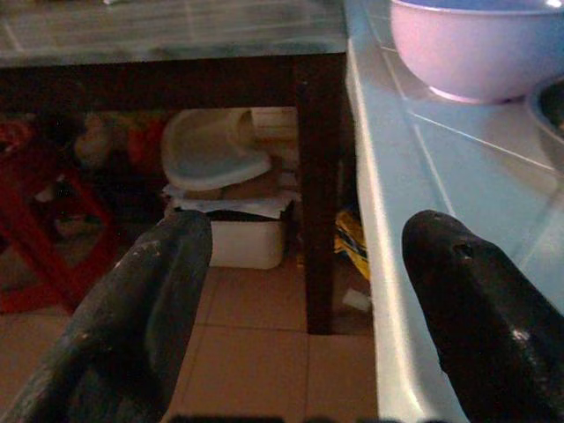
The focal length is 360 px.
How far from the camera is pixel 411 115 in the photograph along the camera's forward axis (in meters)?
0.240

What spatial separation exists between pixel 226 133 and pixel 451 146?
85.8 cm

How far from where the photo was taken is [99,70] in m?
0.462

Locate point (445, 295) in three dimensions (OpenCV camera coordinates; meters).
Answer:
(0.036, 0.018, 0.078)

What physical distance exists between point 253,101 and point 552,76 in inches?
13.61

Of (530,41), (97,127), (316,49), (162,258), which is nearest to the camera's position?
(162,258)

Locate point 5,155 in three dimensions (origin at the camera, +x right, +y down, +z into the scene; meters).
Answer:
(-0.599, -0.124, 0.766)

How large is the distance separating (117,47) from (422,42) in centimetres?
37.5

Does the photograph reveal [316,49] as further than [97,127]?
No

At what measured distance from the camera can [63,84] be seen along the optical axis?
481mm

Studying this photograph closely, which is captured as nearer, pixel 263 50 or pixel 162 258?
pixel 162 258

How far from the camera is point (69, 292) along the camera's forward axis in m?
0.867

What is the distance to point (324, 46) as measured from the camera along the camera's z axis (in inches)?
16.07

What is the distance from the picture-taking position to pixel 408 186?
0.180 m

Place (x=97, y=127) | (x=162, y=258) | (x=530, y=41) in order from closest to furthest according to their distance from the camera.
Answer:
(x=162, y=258) → (x=530, y=41) → (x=97, y=127)

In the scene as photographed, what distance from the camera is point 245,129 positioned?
3.327ft

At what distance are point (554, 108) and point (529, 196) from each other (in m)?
0.061

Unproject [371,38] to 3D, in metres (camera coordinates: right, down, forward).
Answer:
(0.097, -0.192, 0.390)

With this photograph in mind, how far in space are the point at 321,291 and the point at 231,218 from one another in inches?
11.11

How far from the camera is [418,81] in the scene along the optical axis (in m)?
0.285

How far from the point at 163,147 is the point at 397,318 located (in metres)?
0.956

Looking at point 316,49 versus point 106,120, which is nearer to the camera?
point 316,49

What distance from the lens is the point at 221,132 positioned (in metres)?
1.009
